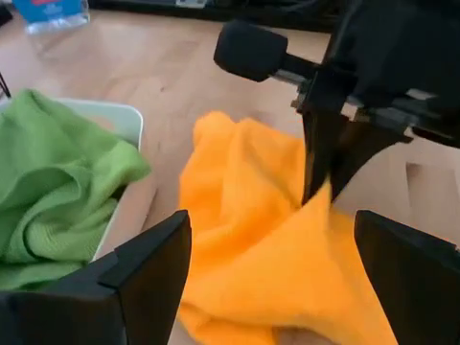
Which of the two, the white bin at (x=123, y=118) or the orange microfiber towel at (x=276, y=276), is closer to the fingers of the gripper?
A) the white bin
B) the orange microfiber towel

B)

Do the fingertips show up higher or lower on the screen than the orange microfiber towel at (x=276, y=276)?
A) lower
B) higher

B)

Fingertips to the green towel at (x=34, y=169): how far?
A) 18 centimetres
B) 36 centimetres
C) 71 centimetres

A)

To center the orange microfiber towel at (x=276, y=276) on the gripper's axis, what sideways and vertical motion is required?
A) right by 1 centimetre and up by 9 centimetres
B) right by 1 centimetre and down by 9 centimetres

B)

